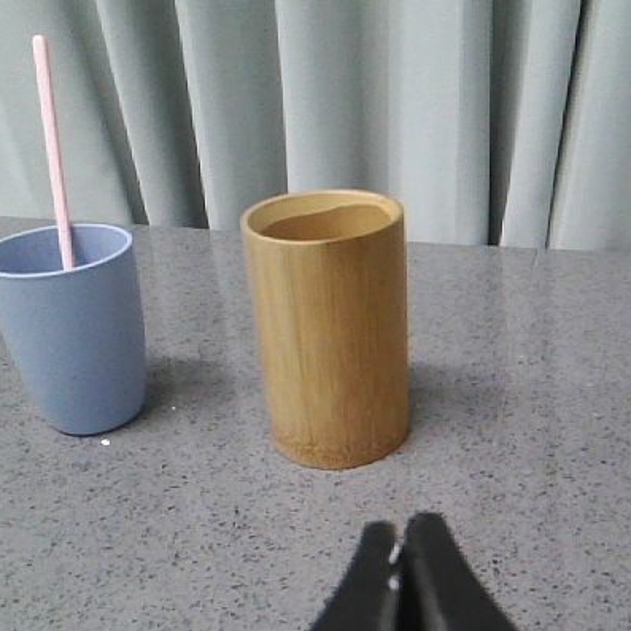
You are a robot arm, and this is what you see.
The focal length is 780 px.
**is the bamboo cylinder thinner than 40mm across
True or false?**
False

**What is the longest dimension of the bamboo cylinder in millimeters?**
147mm

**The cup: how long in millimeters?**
120mm

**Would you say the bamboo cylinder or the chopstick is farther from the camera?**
The chopstick

